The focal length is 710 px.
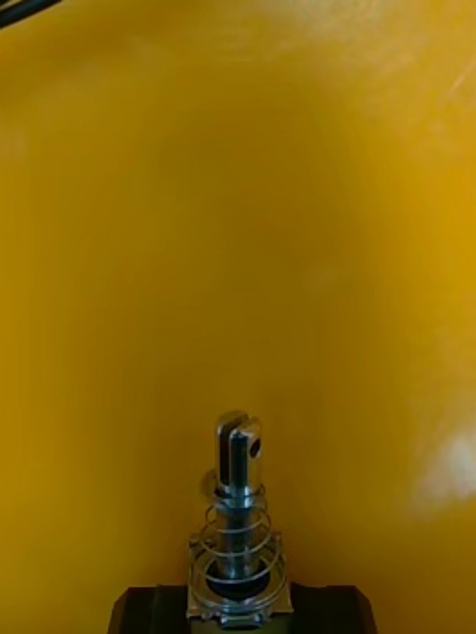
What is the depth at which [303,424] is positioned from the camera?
99 millimetres

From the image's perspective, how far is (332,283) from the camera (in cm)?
9.1

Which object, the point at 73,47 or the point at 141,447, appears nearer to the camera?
the point at 73,47

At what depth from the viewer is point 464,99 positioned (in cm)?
8.3

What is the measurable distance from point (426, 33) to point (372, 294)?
1.28 inches

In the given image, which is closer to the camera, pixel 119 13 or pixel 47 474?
pixel 119 13

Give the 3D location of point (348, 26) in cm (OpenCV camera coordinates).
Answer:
(1.3, -3.3, 7.9)

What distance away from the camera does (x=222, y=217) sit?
0.087m

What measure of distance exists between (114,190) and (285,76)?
0.081 ft

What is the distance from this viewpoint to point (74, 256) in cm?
8.9

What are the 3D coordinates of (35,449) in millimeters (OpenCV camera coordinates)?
(-28, 18, 100)

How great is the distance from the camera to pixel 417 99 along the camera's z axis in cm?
8.2

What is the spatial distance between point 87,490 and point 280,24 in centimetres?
6.8

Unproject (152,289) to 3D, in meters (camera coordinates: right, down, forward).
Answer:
(-0.011, -0.004, 0.091)

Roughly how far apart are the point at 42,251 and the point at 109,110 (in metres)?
0.020

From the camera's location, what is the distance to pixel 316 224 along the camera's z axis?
8.8 cm

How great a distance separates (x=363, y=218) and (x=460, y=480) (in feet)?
0.138

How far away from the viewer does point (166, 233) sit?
88 millimetres

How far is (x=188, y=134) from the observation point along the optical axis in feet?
0.273

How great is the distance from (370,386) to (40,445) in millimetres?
46
